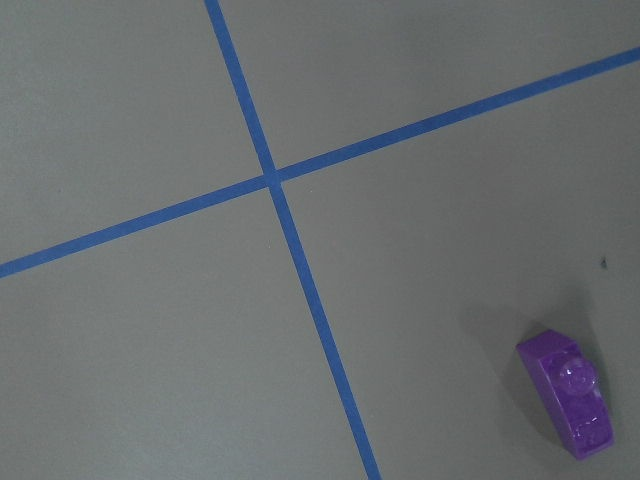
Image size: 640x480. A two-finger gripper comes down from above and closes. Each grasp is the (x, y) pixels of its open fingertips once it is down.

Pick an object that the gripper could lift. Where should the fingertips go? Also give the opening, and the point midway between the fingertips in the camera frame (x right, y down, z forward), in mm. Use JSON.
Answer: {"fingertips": [[537, 410], [602, 381]], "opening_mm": 54, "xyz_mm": [186, 114, 346]}

